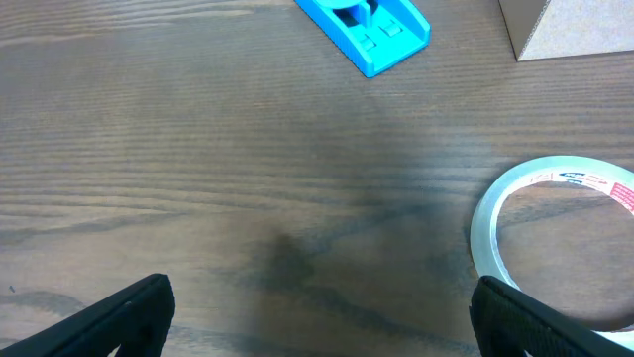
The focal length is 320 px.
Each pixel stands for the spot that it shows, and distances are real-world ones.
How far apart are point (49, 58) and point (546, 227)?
1.350 feet

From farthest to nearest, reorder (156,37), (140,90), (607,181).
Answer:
(156,37), (140,90), (607,181)

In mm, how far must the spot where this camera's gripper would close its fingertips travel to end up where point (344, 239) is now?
84

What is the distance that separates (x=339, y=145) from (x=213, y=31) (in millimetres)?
161

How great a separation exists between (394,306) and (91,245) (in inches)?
7.42

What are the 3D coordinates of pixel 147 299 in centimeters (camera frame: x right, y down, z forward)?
(-4.5, 3.2, 8.3)

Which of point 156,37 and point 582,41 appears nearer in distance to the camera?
point 582,41

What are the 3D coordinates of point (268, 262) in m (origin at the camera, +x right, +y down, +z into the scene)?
(-0.028, 0.047, 0.180)

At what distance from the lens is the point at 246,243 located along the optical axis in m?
0.186

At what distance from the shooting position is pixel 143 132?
23.6 cm

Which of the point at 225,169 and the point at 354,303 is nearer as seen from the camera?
the point at 354,303

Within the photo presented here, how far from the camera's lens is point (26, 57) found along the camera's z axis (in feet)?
0.982

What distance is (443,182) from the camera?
18.3cm

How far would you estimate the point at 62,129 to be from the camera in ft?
0.823

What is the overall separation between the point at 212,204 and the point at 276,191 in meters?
0.042

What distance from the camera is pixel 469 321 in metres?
0.152

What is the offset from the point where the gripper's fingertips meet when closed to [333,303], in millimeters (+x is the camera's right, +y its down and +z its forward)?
(8, 30, 69)

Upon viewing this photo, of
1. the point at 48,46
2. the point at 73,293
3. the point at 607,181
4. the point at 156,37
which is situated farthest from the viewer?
the point at 48,46

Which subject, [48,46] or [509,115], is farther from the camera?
[48,46]

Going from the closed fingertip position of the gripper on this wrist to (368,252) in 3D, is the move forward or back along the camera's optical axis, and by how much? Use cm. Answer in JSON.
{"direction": "forward", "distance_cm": 7.8}

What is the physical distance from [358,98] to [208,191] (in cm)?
11.6

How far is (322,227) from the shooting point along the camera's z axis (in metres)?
0.183

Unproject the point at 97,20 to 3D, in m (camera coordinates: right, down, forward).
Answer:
(-0.214, -0.152, 0.306)

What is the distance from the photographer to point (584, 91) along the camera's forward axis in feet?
0.631

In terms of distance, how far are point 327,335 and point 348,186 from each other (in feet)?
0.265

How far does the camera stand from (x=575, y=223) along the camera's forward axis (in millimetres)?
162

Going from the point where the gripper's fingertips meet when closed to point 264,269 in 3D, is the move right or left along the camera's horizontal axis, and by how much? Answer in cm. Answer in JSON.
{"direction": "left", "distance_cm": 3.0}
